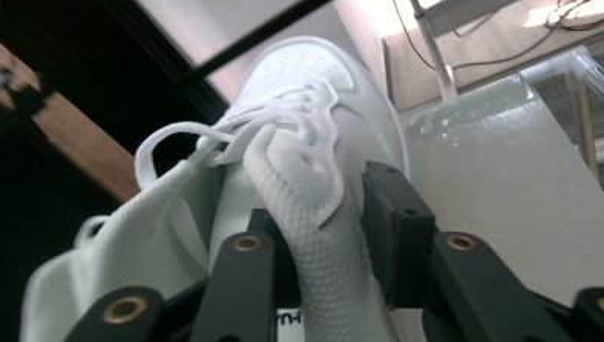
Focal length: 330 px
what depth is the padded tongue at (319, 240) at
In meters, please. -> 0.086 m
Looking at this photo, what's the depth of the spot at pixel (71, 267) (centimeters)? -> 17.5 cm
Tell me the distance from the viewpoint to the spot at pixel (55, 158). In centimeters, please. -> 117.4 cm
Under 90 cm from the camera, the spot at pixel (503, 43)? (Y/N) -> N
